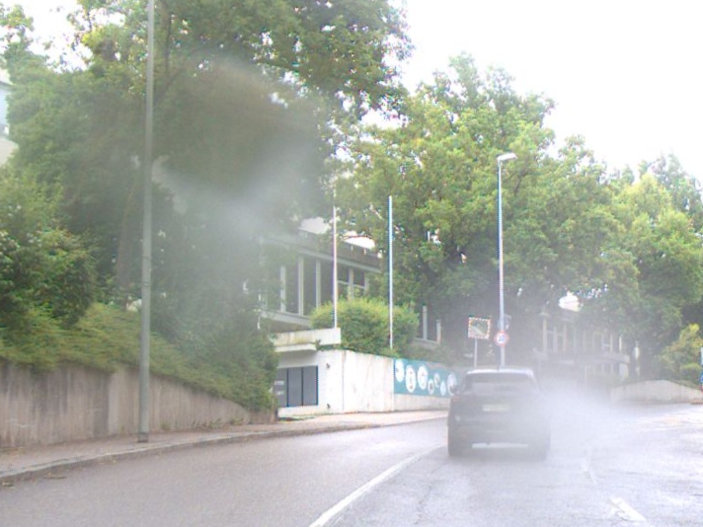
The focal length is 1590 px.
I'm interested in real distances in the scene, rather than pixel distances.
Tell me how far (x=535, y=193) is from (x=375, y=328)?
11097 mm

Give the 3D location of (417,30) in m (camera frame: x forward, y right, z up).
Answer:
(38.00, 1.56, 5.23)

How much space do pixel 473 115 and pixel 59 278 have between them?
46373 mm

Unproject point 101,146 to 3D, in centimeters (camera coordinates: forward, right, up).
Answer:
(4239, -646, 287)

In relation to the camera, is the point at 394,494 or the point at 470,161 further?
the point at 470,161

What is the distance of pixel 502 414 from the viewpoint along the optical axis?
28057mm

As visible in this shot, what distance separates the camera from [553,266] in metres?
76.3

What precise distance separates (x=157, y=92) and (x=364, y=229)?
38.7m

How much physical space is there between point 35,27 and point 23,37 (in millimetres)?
647

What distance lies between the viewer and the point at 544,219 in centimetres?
7091

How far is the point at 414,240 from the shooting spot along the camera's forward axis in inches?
2895

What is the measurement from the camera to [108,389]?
33.4 metres

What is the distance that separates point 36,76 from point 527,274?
27.6 metres

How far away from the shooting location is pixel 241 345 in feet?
157

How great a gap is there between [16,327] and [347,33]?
1097 centimetres

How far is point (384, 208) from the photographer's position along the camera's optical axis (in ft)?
245

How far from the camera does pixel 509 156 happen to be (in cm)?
7210

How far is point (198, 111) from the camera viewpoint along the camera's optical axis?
37.0 metres

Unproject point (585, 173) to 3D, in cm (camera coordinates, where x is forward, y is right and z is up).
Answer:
(7395, 1086, 401)
